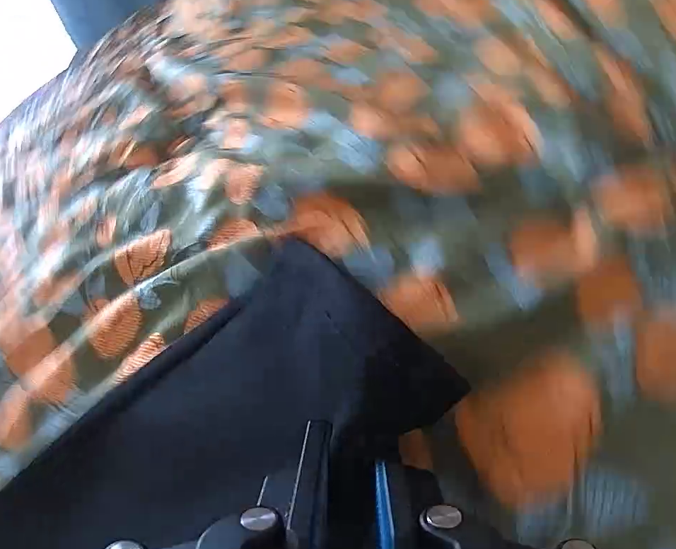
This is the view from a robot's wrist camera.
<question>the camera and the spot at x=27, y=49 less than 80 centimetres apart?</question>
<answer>No</answer>
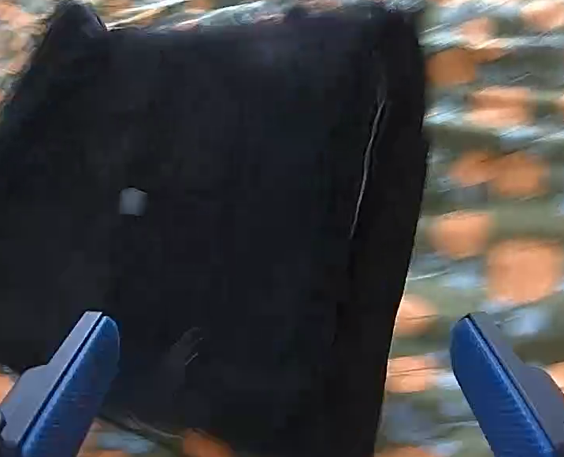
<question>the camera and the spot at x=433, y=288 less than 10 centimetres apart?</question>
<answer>No</answer>
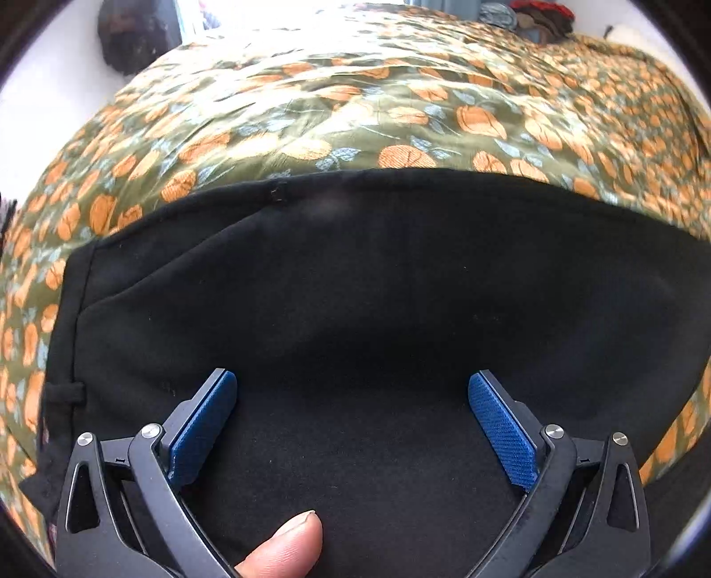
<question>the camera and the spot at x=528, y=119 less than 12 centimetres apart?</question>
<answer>No</answer>
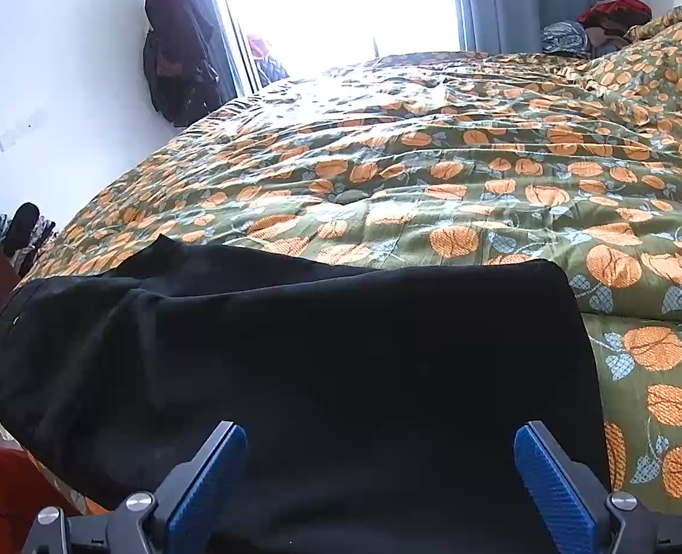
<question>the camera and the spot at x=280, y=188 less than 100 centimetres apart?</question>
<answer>Yes</answer>
